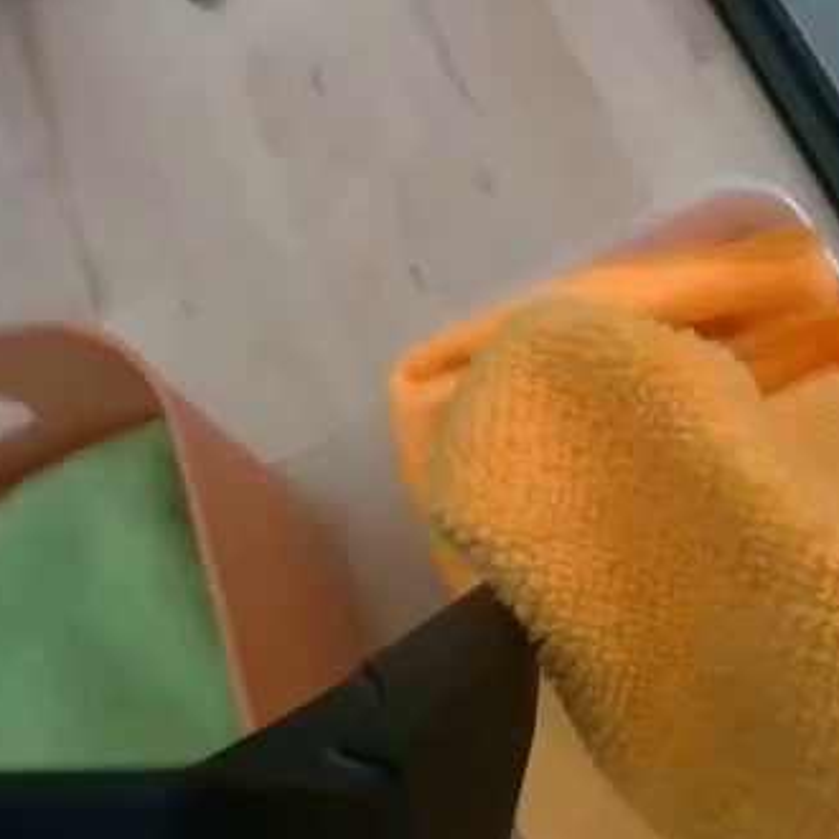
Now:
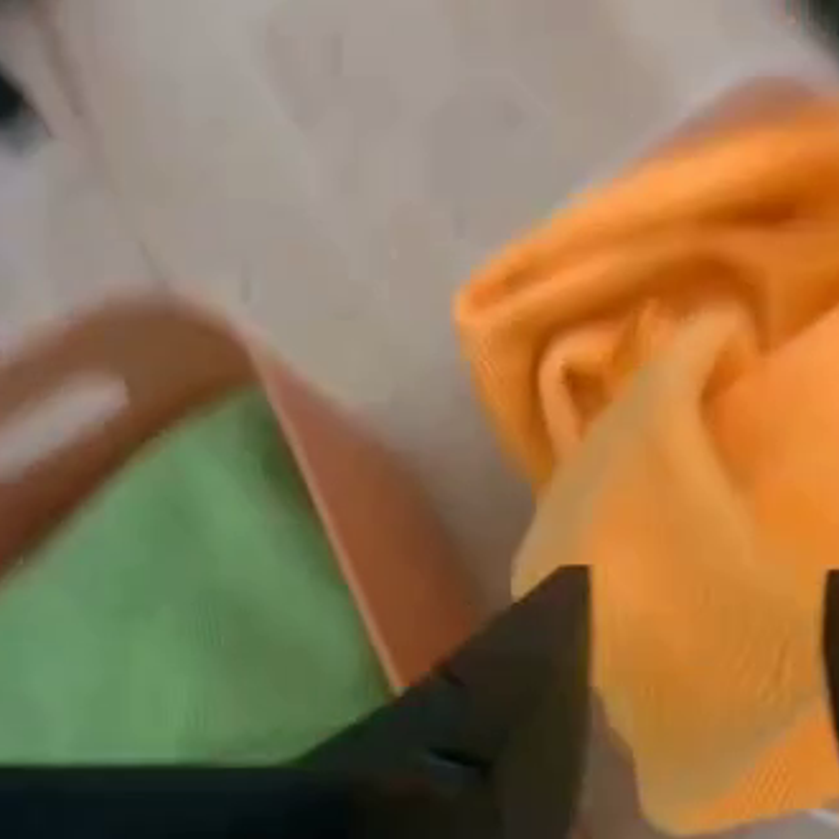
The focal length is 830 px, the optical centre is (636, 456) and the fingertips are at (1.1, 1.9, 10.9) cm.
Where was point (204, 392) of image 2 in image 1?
[110, 427]
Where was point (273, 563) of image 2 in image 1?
[150, 605]
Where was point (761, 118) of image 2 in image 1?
[723, 244]
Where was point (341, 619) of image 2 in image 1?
[213, 672]
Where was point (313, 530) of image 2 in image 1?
[197, 576]
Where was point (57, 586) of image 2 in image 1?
out of view
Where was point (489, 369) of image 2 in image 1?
[413, 448]
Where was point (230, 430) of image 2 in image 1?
[133, 471]
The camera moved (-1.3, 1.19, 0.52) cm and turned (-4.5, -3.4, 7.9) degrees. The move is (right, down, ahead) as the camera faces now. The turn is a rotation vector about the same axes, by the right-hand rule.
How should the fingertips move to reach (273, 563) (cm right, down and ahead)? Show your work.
Same point in image 1: (150, 605)
Lens distortion: small
Without the rotation = (150, 605) rotated by (4.5, 3.4, -7.9) degrees = (239, 594)
Parallax in x = 239 - 273 = -34 px
Pixels from centre = 239 - 636 = -397 px
Depth = (focal length * move right - pixels from centre * move ahead) / parallax = (830 * (-1.3) - (-397) * 0.52) / (-34) = (-1079 - (-206.44)) / (-34) = -872.56 / (-34) = 25.7 cm
Right of the camera = (x - centre x) * depth / focal length = (273 - 636) * 25.7 / 830 = -11.2 cm
Down from the camera = (y - centre y) * depth / focal length = (563 - 456) * 25.7 / 830 = 3.3 cm
Offset = (right, down, depth) - fingertips = (-11.2, 3.3, 25.7) - (1.1, 1.9, 10.9) = (-12.3, 1.4, 14.8) cm
Would closing now pinch that exact spot? no
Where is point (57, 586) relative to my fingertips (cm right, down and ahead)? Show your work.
Same point in image 1: out of view, so can't triangulate
Depth ~ 26.7 cm
Right of the camera ~ -18.9 cm
Down from the camera ~ 4.2 cm
Offset = (right, down, depth) - fingertips = (-18.9, 4.2, 26.7) - (1.1, 1.9, 10.9) = (-20.0, 2.3, 15.8) cm
Would closing now pinch that exact spot? no
